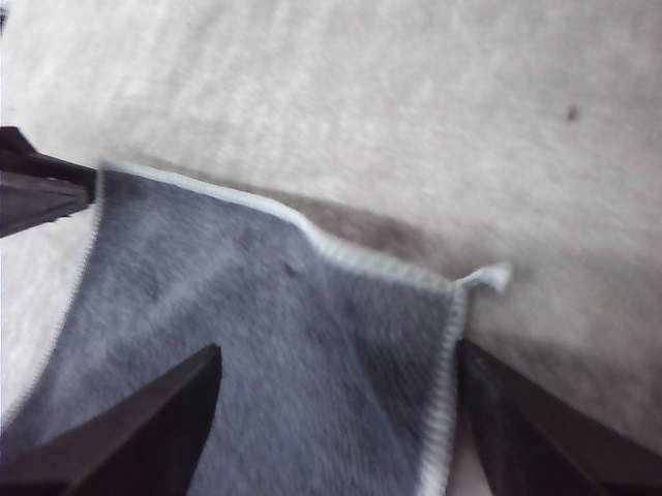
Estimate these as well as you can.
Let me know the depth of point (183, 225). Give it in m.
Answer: 0.236 m
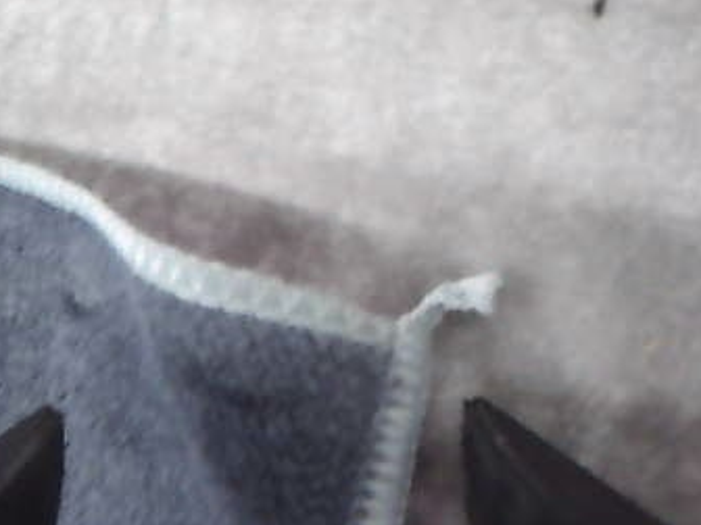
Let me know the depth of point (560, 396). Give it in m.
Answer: 0.127 m
